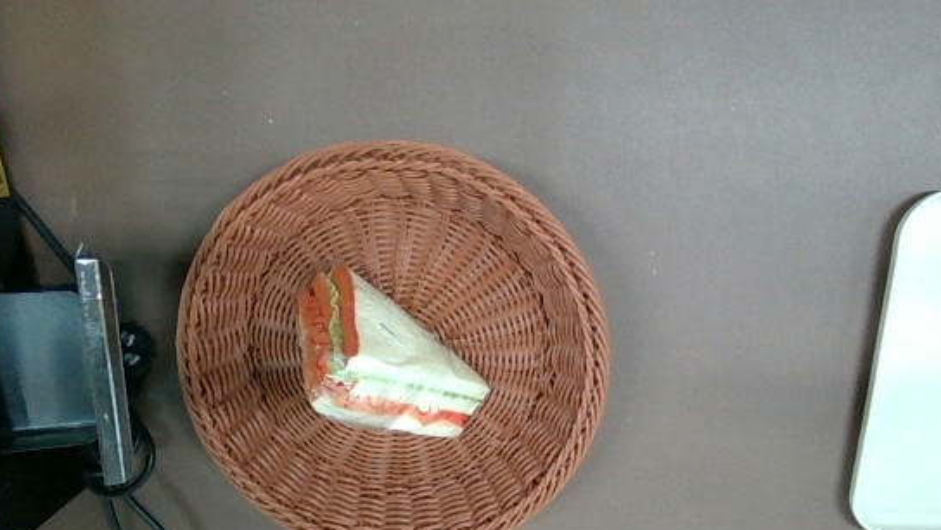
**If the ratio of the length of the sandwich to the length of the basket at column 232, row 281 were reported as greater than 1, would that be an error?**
yes

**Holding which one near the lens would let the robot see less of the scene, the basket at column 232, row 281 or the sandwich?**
the basket

